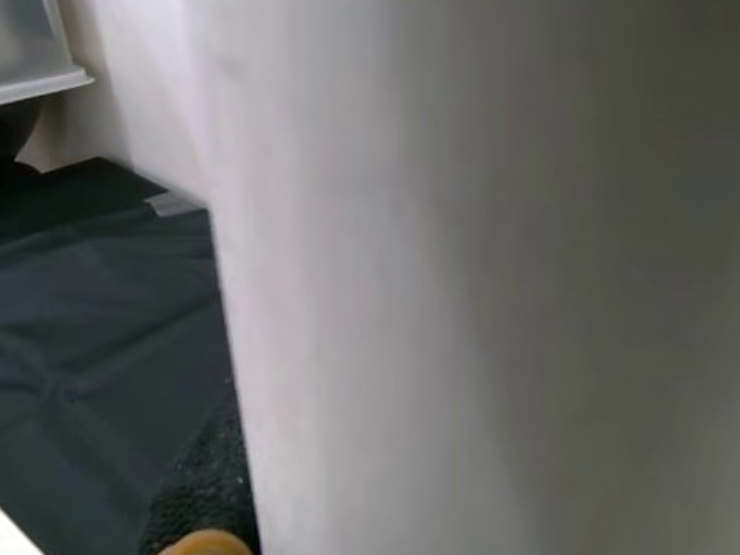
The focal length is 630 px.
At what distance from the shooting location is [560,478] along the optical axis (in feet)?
0.182

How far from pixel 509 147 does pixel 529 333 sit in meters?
0.015

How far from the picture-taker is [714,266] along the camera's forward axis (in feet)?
0.157

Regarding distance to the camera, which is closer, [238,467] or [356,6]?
[356,6]

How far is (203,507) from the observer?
0.218ft

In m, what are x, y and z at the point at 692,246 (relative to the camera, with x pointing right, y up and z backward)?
(0.024, 0.002, -0.047)

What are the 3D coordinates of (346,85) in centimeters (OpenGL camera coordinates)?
(-0.2, 1.4, -4.6)

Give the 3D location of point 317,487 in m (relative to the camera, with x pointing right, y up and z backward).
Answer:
(-0.005, -0.021, -0.061)

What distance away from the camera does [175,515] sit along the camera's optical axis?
0.216 ft

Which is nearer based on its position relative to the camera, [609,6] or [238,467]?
[609,6]

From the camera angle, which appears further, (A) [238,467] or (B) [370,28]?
(A) [238,467]

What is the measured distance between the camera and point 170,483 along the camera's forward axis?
68 millimetres

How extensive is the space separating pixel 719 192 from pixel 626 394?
1.8 cm

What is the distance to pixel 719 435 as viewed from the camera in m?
0.055

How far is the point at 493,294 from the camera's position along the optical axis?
4.9cm

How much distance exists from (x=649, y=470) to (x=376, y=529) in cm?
2.6

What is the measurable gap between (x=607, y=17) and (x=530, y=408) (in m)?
0.031

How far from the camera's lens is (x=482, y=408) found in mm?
53

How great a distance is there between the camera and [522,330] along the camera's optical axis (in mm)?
50

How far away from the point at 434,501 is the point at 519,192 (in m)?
0.030

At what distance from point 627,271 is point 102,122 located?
2.521ft
